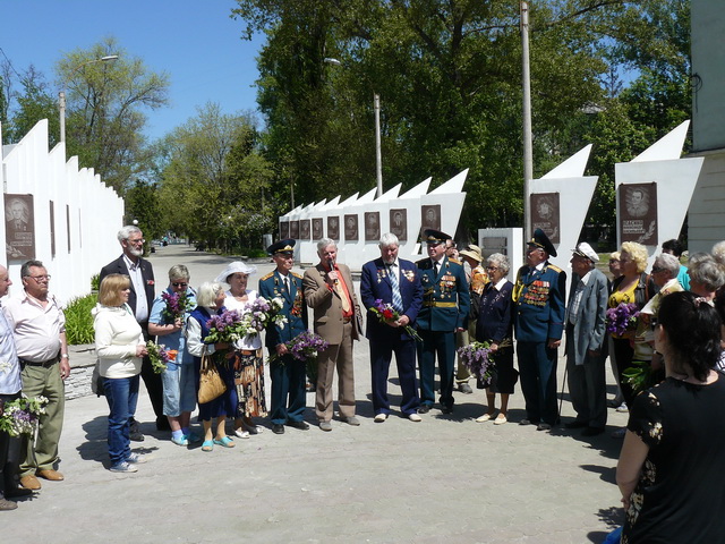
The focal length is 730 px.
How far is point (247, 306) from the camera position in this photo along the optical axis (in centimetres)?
722

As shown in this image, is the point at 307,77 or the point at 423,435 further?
the point at 307,77

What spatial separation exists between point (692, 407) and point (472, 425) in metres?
5.19

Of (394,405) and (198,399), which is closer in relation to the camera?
(198,399)

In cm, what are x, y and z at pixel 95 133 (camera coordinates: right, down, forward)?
(-1858, -967, 5119)

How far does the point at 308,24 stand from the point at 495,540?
32.9 m

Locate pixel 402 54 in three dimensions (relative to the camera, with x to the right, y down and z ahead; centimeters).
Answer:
(162, -876, 2969)

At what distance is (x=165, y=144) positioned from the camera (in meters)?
62.0

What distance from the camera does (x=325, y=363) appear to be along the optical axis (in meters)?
7.92

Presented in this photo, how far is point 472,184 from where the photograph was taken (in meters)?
31.0

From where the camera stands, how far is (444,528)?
505cm

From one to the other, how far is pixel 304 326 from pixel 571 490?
131 inches

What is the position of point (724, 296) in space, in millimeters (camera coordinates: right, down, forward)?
(2205, 148, 4477)

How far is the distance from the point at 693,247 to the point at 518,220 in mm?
43213

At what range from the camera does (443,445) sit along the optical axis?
7094 mm

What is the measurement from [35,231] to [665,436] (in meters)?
12.4

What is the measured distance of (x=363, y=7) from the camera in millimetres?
29922

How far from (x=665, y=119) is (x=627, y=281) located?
35429mm

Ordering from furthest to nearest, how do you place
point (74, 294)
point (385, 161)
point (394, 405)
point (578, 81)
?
point (385, 161) > point (578, 81) > point (74, 294) > point (394, 405)

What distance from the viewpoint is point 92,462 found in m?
6.81

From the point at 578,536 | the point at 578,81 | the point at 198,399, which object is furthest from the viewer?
the point at 578,81

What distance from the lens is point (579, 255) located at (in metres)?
7.50
